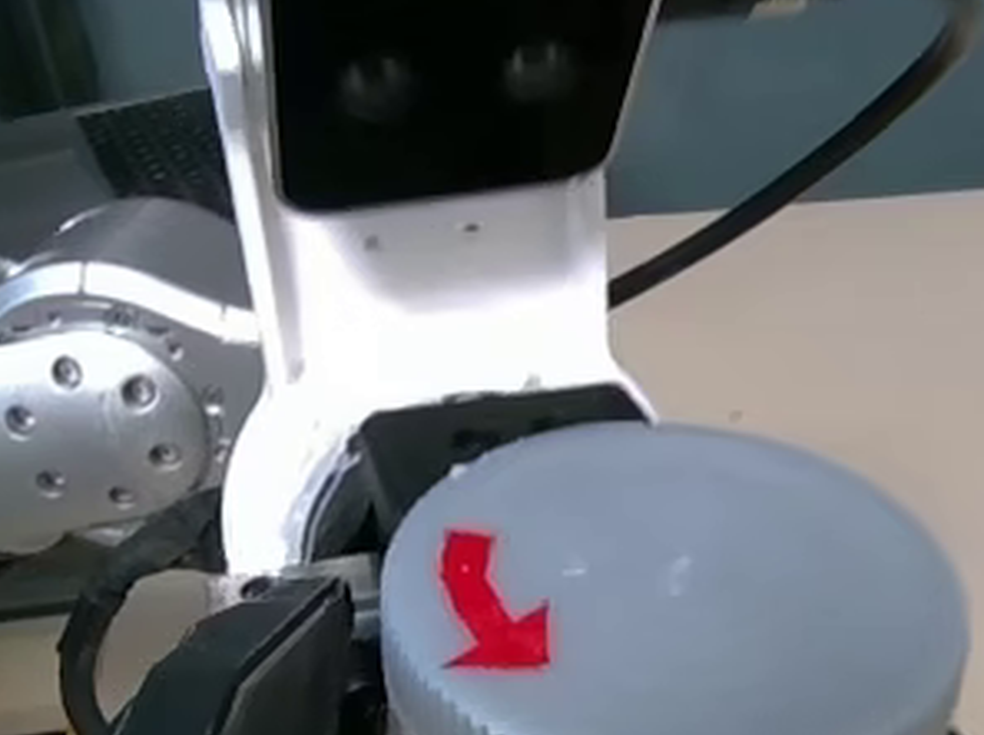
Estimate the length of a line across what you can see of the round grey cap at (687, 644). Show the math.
Actual span ≈ 5.0 cm
Endpoints: (381, 614), (962, 672)
Span in the image = √((962 - 381)² + (672 - 614)²) = 584 px
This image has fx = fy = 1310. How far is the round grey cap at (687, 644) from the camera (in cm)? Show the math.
Depth = focal length × actual span / span in the image = 1310 × 5.0 / 584 = 11.2 cm
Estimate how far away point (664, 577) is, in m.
0.118
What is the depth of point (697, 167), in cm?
124.2
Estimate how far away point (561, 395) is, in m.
0.188
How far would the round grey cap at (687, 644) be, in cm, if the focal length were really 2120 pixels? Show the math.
Depth = focal length × actual span / span in the image = 2120 × 5.0 / 584 = 18.2 cm
